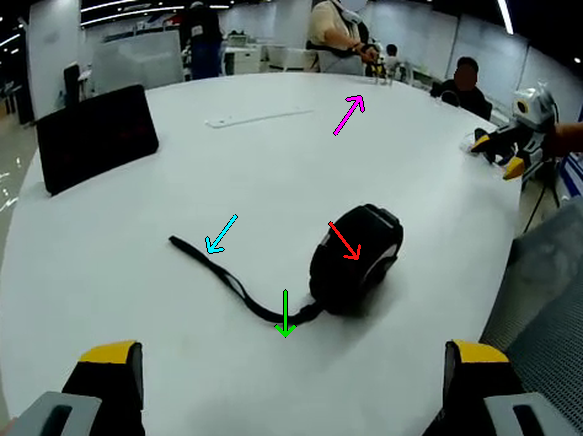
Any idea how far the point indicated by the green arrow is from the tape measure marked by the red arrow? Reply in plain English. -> roughly 9.1 cm
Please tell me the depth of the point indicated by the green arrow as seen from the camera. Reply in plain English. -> Close to 20.4 cm.
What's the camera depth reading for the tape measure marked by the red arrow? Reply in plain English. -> Around 18.0 cm.
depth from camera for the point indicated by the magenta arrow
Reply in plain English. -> 95.7 cm.
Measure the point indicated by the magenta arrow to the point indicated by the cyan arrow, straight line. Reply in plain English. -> approx 94.3 cm
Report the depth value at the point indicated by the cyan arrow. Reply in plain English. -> Roughly 26.8 cm from the viewpoint.
